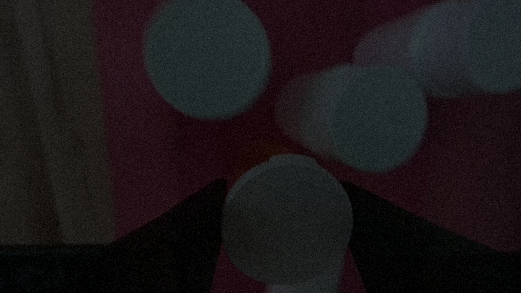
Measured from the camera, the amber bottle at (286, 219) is 3.3 inches away.
